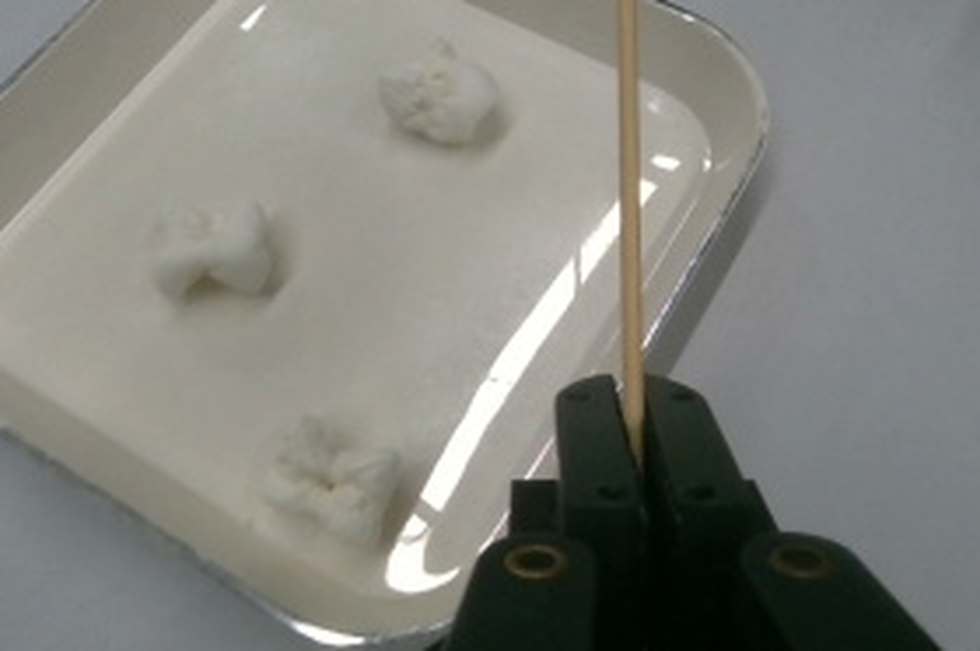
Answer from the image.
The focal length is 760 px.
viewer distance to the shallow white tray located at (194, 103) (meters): 0.183
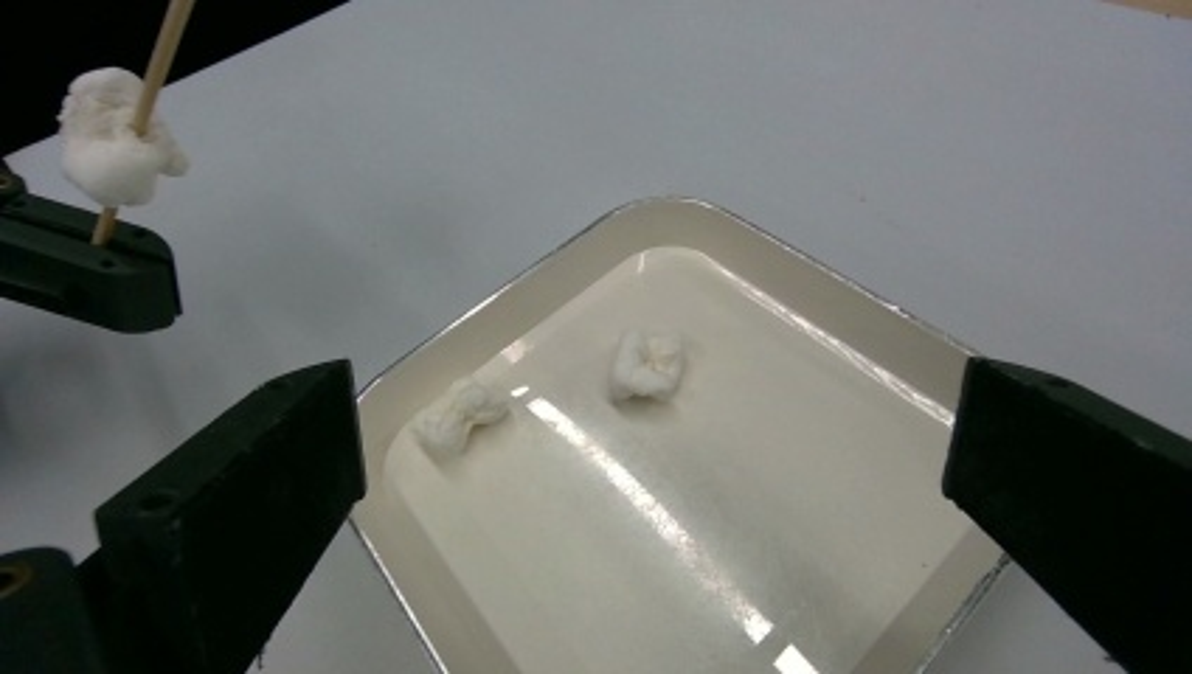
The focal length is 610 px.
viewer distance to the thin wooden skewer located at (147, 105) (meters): 0.130
